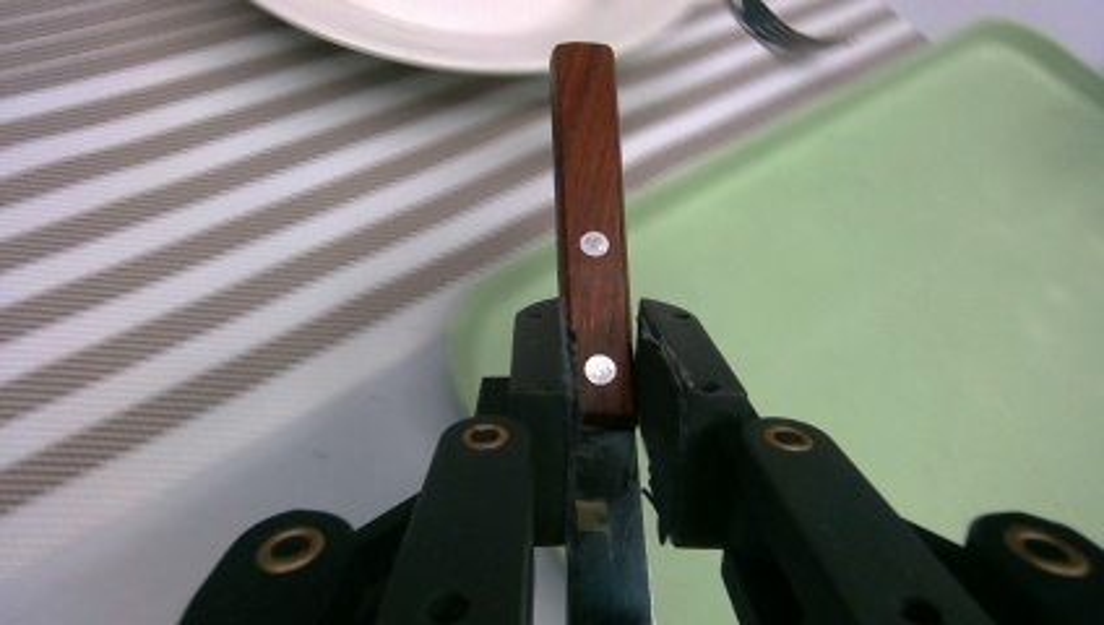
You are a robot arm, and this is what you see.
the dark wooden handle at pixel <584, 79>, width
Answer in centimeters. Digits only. 1.2
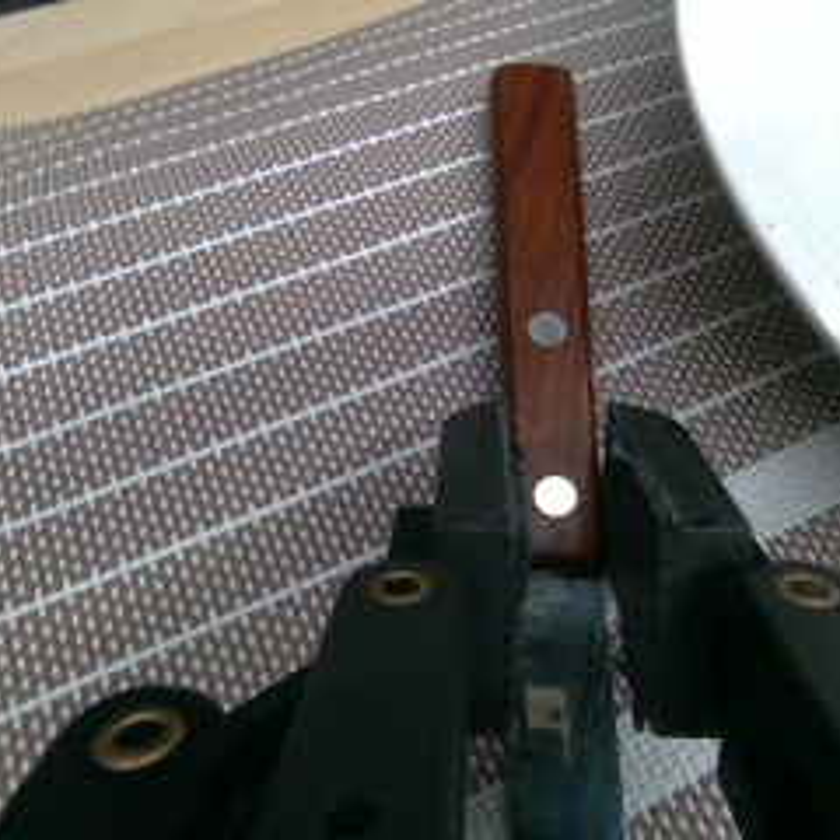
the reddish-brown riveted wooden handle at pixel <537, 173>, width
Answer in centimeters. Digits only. 1.1
